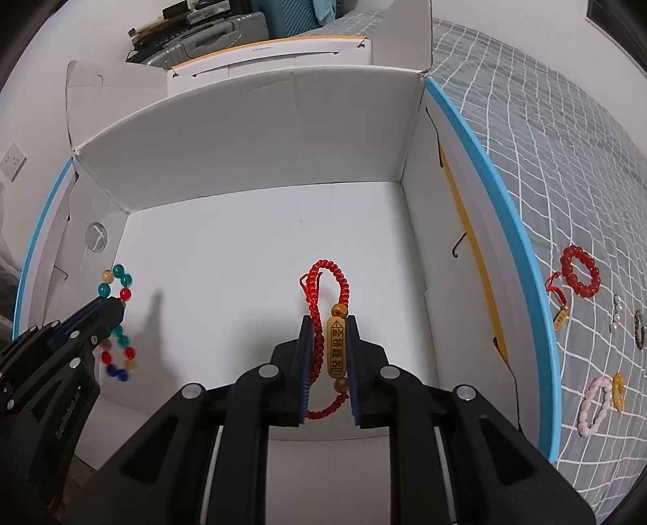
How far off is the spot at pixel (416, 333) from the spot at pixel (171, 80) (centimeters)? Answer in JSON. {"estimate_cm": 50.1}
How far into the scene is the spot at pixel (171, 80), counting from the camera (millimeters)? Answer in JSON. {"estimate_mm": 270}
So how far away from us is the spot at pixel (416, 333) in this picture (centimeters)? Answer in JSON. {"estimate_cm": 17.3}
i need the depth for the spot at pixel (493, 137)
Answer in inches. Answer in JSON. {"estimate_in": 11.1}
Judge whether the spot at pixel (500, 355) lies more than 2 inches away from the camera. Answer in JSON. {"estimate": true}
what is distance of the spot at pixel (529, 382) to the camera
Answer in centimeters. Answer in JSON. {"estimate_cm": 6.3}
